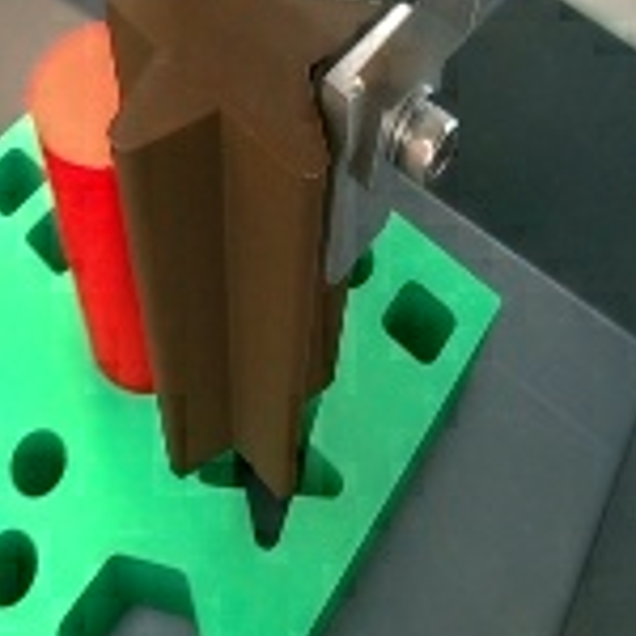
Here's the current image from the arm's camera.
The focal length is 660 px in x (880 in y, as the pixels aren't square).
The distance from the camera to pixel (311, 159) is 11 centimetres.
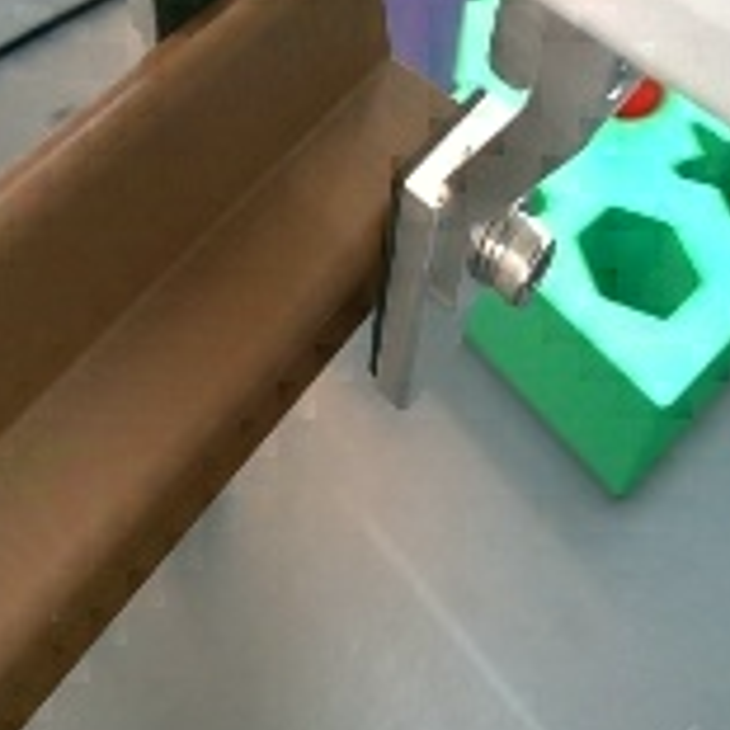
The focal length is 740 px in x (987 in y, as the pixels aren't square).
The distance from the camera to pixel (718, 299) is 33 centimetres.
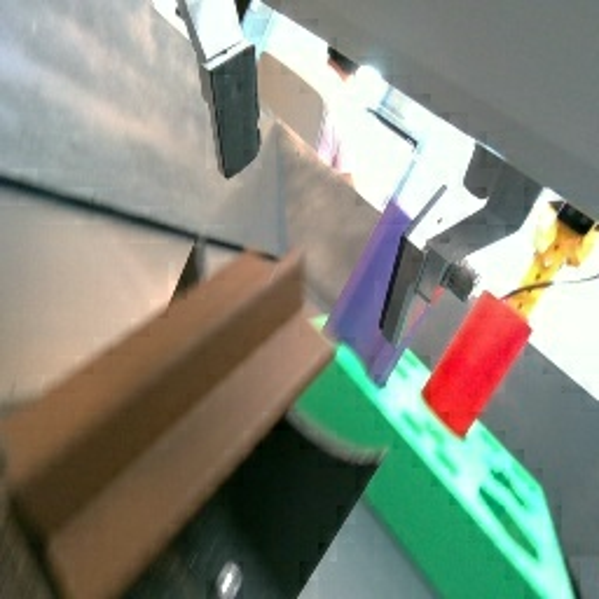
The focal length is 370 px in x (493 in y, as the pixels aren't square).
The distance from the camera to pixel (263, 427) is 12 centimetres.
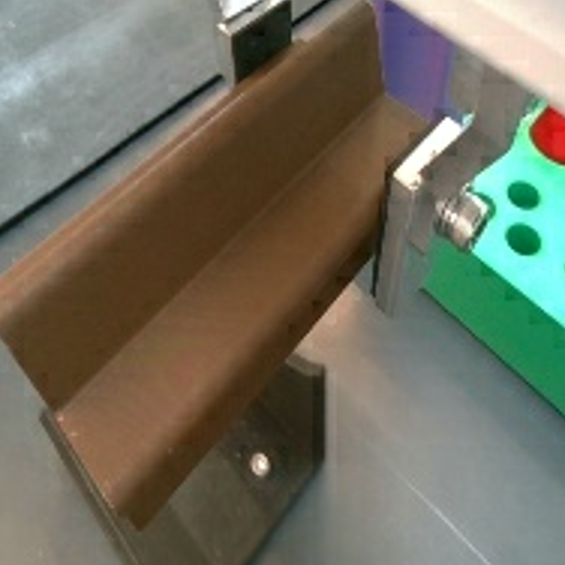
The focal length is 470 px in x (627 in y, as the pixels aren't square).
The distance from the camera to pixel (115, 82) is 43 centimetres.
